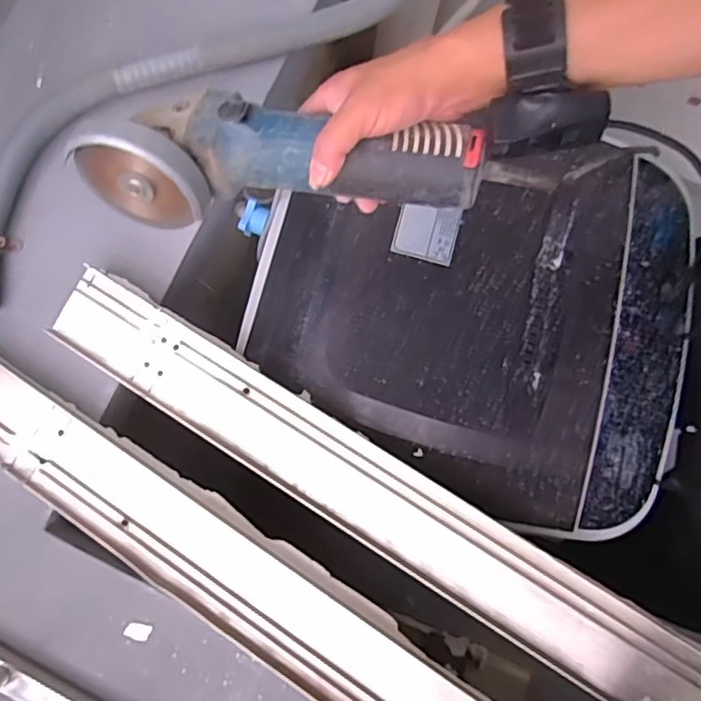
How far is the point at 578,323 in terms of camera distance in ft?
2.12

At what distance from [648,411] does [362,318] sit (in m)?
0.30

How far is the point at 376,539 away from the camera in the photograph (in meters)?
0.56

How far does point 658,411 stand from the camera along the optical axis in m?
0.65

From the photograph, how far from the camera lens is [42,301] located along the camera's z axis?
615 mm

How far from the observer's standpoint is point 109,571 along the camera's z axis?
56.3 centimetres

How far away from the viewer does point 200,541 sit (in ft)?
1.78

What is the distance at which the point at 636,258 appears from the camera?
0.68 metres

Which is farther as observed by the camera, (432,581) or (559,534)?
(559,534)

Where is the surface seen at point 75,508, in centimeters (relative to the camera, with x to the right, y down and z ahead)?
(-25.3, 14.4, 54.9)

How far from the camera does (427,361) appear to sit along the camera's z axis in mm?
596

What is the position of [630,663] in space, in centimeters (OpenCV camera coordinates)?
(22.6, 25.6, 53.9)

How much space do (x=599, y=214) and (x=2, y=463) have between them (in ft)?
2.09

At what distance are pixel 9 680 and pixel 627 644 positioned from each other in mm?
521

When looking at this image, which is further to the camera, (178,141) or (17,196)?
(17,196)

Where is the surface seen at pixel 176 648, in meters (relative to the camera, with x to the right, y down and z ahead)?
(-0.159, 0.267, 0.550)

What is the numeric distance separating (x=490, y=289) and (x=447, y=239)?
65mm

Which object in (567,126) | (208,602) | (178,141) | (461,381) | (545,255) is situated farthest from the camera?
(545,255)

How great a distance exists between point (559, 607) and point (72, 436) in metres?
0.45

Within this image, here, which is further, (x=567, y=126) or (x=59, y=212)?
(x=59, y=212)

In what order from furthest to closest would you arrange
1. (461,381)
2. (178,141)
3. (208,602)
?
(461,381) → (208,602) → (178,141)

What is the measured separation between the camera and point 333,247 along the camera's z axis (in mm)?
617

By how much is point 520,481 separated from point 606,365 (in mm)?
151
